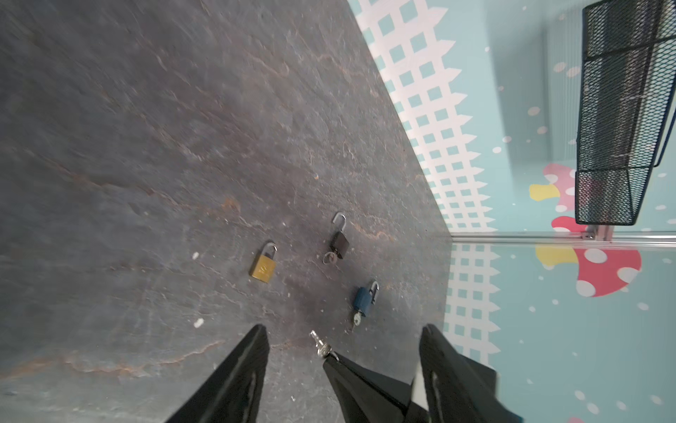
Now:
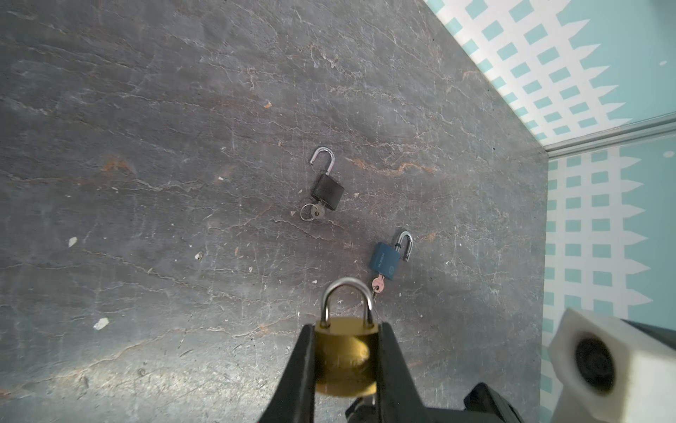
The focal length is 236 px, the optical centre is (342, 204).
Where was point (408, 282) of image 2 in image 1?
[371, 320]
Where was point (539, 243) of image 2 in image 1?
[442, 303]
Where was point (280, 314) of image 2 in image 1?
[299, 333]
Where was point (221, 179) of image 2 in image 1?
[284, 224]
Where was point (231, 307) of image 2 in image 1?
[273, 323]
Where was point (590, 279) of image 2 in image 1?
[469, 333]
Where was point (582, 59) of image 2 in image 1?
[478, 188]
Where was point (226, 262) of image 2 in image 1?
[276, 287]
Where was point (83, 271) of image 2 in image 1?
[197, 279]
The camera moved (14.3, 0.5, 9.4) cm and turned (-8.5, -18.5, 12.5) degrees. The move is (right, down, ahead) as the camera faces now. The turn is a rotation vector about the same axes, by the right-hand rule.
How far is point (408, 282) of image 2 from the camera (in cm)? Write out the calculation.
Same point in image 1: (371, 320)
Lens distortion: small, but non-square pixels can throw off triangulation
Estimated depth ≈ 34.0 cm
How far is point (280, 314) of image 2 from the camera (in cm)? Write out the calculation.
Same point in image 1: (299, 333)
Lens distortion: small, but non-square pixels can throw off triangulation
Estimated depth ≈ 24.2 cm
